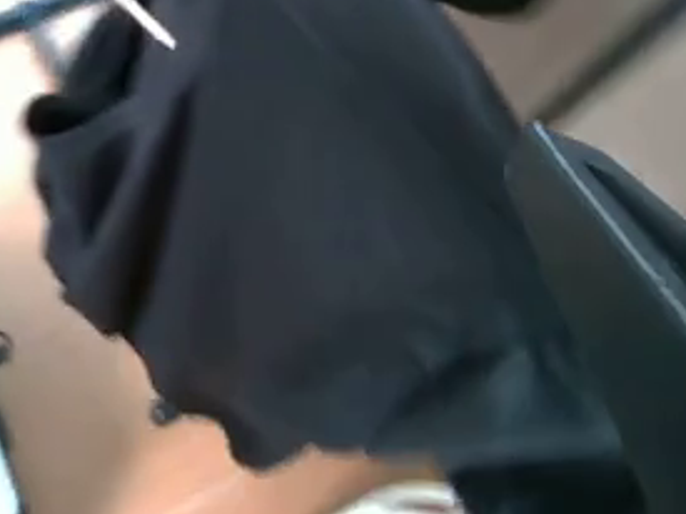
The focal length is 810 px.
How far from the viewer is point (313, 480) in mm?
1314

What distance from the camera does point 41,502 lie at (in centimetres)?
117.6

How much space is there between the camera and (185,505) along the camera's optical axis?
1249mm

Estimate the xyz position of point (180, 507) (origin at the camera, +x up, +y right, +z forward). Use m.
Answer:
(-0.384, -0.250, 1.245)

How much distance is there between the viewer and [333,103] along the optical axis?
281mm

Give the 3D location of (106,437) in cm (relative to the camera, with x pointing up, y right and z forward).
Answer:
(-28.3, -36.7, 123.3)

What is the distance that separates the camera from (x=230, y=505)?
127.0cm

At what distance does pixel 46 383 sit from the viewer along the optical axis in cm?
122.2

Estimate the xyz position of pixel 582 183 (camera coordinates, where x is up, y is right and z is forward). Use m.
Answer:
(0.012, 0.037, 0.139)

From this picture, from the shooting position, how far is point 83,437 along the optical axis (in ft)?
4.006

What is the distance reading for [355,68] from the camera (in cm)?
27.0

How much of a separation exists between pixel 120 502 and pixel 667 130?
0.893m

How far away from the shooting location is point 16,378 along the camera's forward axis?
1.208m
